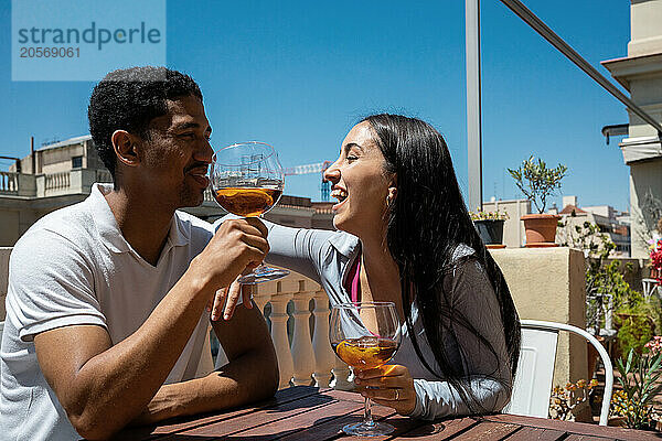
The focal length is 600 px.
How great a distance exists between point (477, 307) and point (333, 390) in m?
0.40

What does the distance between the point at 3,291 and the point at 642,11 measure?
973 centimetres

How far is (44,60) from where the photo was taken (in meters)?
6.31

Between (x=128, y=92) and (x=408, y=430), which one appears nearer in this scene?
(x=408, y=430)

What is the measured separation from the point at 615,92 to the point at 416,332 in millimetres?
4864

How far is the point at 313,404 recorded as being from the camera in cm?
134

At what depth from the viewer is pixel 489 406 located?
1282 mm

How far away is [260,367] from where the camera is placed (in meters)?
1.42

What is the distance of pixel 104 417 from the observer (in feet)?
3.50

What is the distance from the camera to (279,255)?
188 cm

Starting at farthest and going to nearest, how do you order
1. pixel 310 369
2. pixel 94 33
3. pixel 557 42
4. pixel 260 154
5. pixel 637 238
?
pixel 637 238
pixel 94 33
pixel 557 42
pixel 310 369
pixel 260 154

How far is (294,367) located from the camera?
8.97 feet

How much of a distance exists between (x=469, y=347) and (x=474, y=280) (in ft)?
0.53

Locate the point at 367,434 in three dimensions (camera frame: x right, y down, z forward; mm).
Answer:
(68, 392, 1098)

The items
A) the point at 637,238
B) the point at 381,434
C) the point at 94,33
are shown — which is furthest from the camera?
the point at 637,238

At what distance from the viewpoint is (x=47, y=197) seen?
10359mm

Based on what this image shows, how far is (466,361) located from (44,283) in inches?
36.4

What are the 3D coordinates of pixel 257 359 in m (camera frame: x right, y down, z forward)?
(-0.18, 0.33, 1.44)

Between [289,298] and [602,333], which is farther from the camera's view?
[602,333]

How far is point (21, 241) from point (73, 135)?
11.8m

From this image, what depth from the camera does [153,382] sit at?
1098 mm

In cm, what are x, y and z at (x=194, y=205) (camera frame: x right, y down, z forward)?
(-35, -4, 154)
